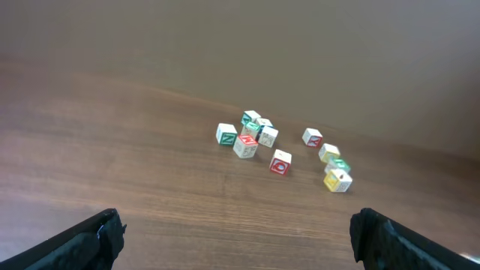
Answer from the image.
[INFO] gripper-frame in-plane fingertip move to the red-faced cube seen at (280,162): right 2.7 in; down 6.0 in
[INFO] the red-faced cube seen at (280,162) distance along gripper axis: 11.2 in
